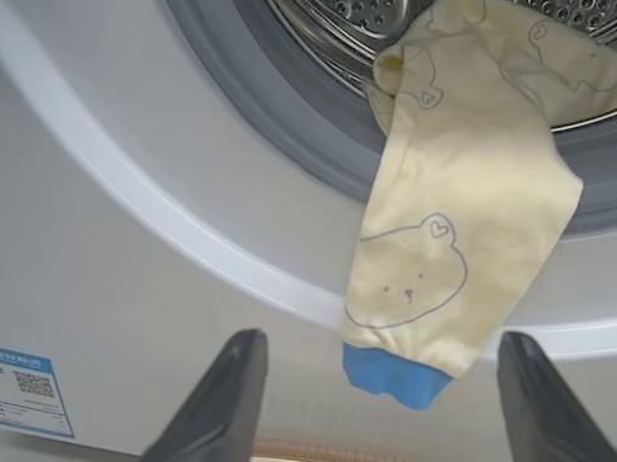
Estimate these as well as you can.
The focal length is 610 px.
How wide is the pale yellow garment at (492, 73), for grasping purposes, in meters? 0.097
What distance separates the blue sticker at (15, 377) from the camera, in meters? 0.402
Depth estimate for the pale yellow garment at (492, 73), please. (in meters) 0.351
